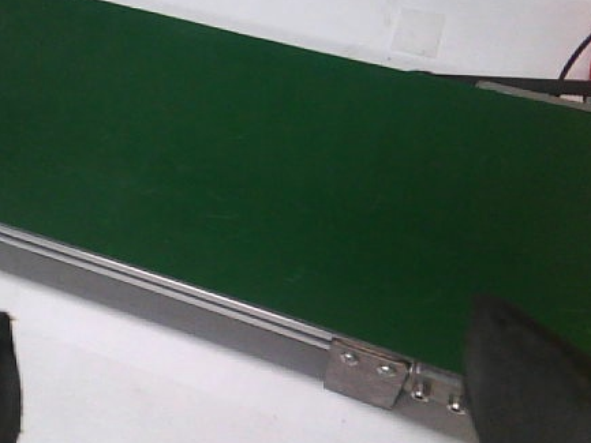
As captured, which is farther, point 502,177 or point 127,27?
point 127,27

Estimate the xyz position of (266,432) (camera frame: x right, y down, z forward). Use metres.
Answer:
(-0.014, 0.102, 0.334)

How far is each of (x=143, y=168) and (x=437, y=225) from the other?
140 mm

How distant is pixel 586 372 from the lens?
92 millimetres

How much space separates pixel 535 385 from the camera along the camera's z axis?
9.6 centimetres

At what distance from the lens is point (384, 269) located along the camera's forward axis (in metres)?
0.301

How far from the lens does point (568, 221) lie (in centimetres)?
31.3

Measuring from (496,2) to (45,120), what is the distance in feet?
1.036

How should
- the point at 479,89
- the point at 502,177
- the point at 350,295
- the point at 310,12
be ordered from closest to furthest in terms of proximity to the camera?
the point at 350,295
the point at 502,177
the point at 479,89
the point at 310,12

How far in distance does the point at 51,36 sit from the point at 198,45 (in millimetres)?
84

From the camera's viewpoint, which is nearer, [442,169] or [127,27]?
[442,169]

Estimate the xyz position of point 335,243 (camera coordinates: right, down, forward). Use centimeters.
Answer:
(1.8, 1.0, 30.6)

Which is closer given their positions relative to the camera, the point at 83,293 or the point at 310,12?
the point at 83,293

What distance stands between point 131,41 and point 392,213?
17.1 cm

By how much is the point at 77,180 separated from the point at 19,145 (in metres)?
0.039

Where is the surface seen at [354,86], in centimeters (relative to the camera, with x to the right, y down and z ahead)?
(3.0, -7.0, 34.6)

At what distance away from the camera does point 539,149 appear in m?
0.330

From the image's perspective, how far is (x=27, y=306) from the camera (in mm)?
361

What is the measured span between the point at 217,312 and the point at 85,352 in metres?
0.076

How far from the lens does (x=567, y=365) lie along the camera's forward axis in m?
0.093

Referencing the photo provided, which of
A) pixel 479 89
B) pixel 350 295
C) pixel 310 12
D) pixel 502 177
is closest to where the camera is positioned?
pixel 350 295

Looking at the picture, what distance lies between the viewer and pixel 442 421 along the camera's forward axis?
340 mm

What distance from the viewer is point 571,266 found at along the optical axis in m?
0.303
